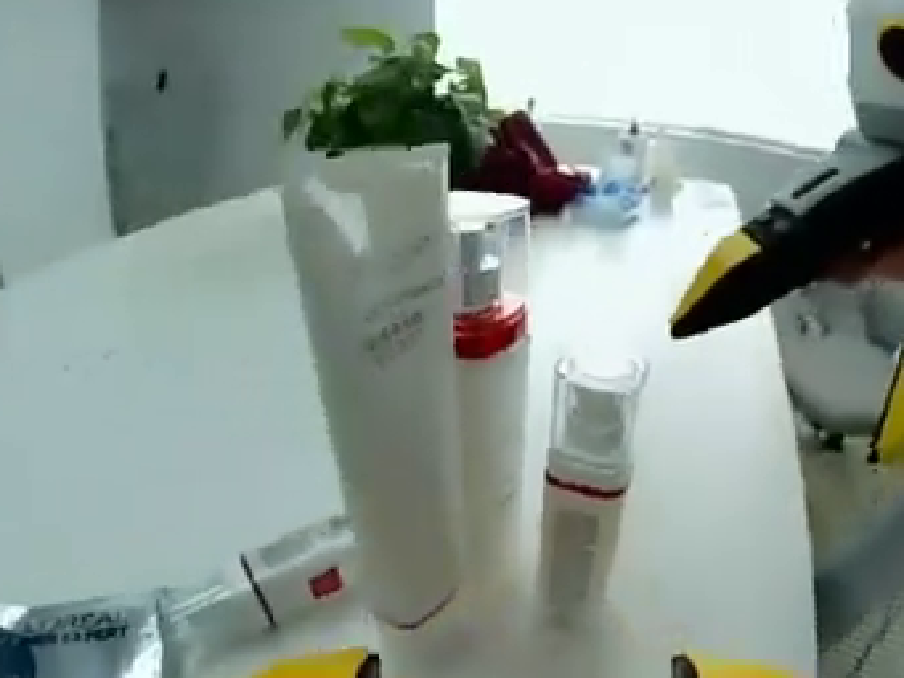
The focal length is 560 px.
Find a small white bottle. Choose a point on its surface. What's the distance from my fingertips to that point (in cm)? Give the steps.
Where the fingertips would meet: at (495, 620), depth ~ 12.4 cm
Small white bottle: at (587, 478), depth ~ 18.3 cm
Forward = object depth - fingertip depth = 18.3 - 12.4 = 5.9 cm
Right of the fingertips ~ 2.9 cm
Down from the fingertips ~ -2.6 cm
Total distance = sqrt(forward**2 + right**2 + down**2) = sqrt(5.9**2 + 2.9**2 + (-2.6)**2) = 7.1 cm
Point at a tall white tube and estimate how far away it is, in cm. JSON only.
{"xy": [369, 207], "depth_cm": 12.4}
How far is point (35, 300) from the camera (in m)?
0.609
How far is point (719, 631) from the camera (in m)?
0.226
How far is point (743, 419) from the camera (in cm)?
38.1
